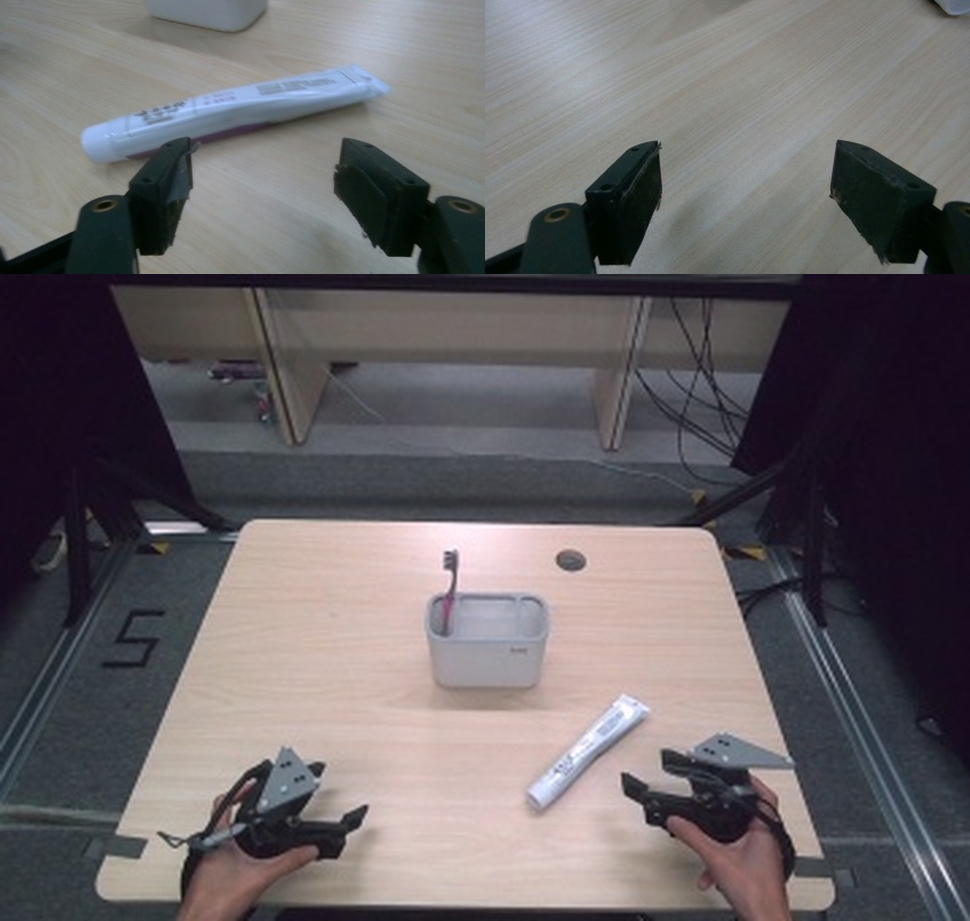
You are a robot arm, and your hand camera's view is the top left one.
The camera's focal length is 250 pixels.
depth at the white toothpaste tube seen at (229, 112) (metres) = 0.16
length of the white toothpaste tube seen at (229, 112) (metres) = 0.20
